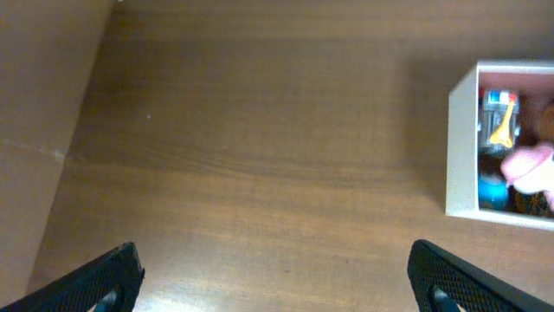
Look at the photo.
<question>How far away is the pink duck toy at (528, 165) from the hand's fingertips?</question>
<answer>38 centimetres</answer>
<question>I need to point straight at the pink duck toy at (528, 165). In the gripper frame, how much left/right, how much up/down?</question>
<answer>30 centimetres right, 8 centimetres down</answer>
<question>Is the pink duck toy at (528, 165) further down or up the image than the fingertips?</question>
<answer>up</answer>
